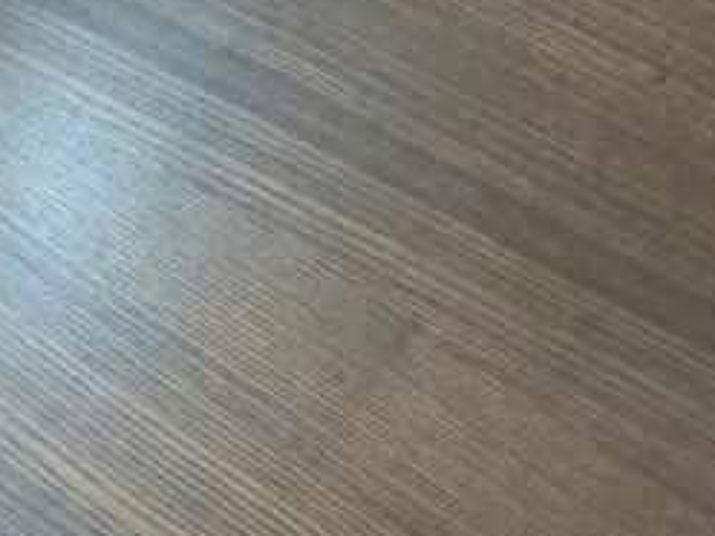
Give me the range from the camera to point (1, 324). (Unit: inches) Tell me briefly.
It's roughly 10.8 inches from the lens.
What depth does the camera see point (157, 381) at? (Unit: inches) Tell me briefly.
That's 10.7 inches.
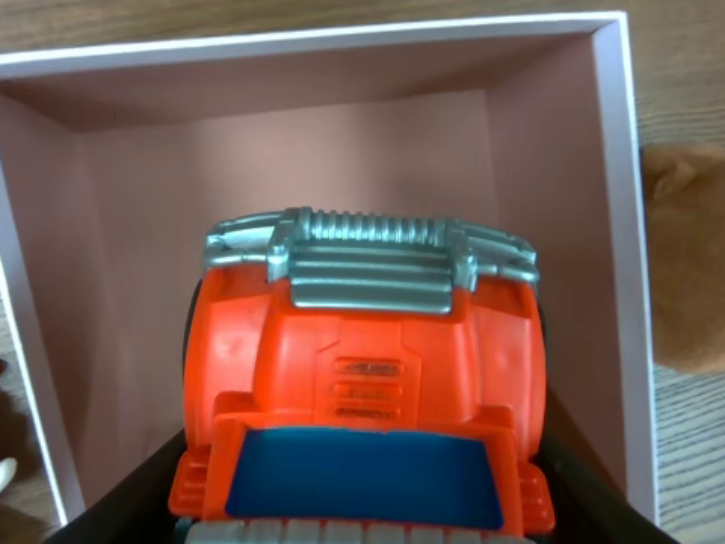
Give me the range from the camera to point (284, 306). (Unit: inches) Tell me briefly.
It's roughly 2.7 inches from the lens.
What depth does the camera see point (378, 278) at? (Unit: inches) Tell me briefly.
That's 2.8 inches.
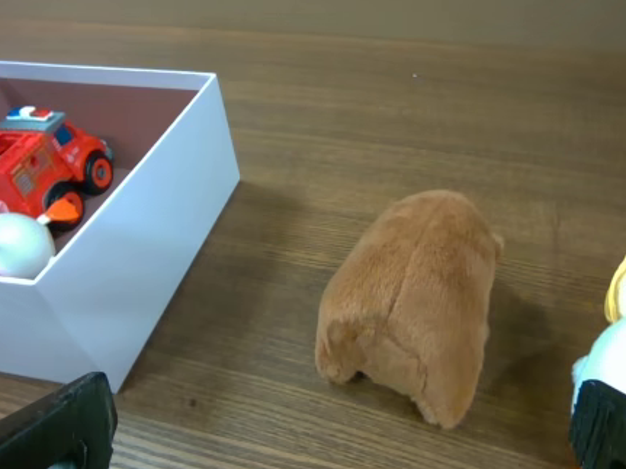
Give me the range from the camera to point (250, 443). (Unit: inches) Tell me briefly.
It's roughly 9.2 inches from the lens.
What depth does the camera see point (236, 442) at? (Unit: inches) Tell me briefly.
That's 9.3 inches.
